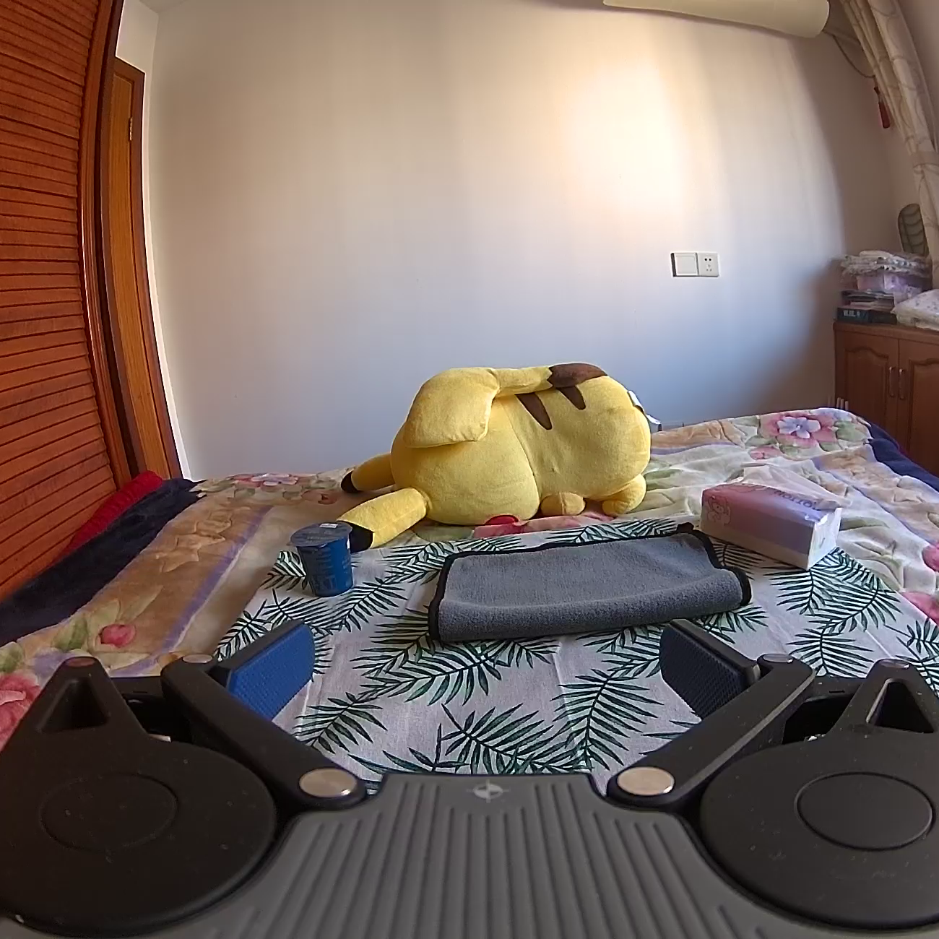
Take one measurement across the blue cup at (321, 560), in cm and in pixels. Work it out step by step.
True size: about 5.3 cm
Endpoints: (300, 561), (350, 559)
Apparent size = sqrt((350 - 300)^2 + (561 - 559)^2) = 50 px
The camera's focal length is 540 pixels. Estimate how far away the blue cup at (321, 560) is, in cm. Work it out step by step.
Depth = focal length * true size / apparent size = 540 * 5.3 / 50 = 57.2 cm
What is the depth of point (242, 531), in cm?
73.7
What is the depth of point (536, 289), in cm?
161.2
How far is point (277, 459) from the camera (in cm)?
178.4
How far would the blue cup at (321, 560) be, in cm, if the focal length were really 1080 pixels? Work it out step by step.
Depth = focal length * true size / apparent size = 1080 * 5.3 / 50 = 114.5 cm
